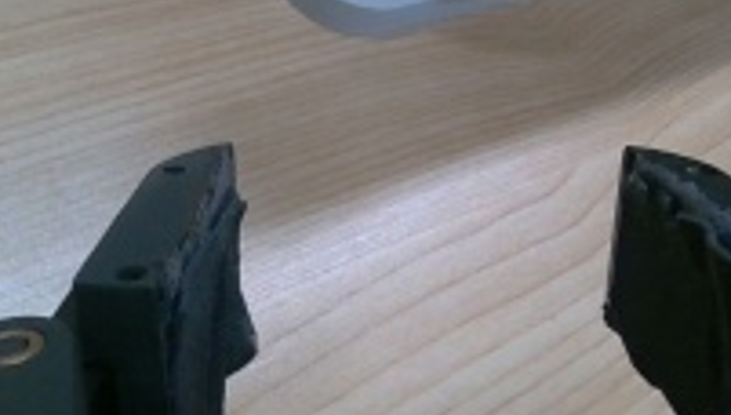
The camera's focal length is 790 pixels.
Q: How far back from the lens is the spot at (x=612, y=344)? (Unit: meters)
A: The spot at (x=612, y=344) has a depth from the camera of 0.195 metres.
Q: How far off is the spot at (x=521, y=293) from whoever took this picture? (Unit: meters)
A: The estimated depth of the spot at (x=521, y=293) from the camera is 0.190 metres.
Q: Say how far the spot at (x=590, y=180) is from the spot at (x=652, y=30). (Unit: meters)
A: The real-world distance between the spot at (x=590, y=180) and the spot at (x=652, y=30) is approximately 0.062 metres.
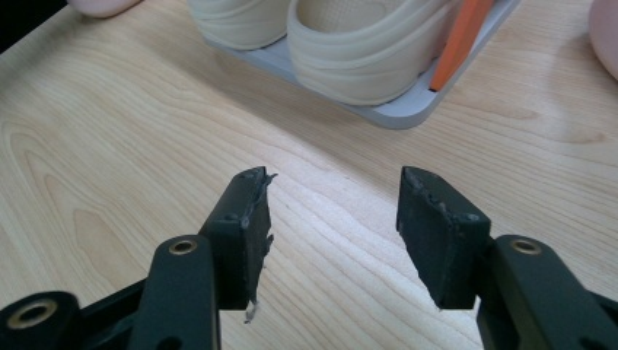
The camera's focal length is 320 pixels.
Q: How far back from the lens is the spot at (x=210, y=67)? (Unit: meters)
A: The spot at (x=210, y=67) has a depth from the camera of 0.285 metres.
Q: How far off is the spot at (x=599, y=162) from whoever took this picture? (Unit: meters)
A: The estimated depth of the spot at (x=599, y=162) from the camera is 0.166 metres.
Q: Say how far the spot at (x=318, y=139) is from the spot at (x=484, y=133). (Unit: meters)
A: The real-world distance between the spot at (x=318, y=139) and the spot at (x=484, y=133) is approximately 0.103 metres.
